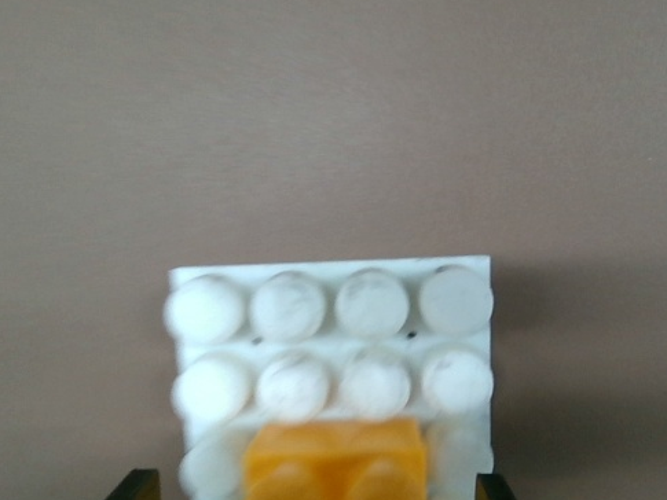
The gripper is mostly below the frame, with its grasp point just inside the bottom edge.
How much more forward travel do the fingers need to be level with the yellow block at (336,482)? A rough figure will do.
It's 2 centimetres.
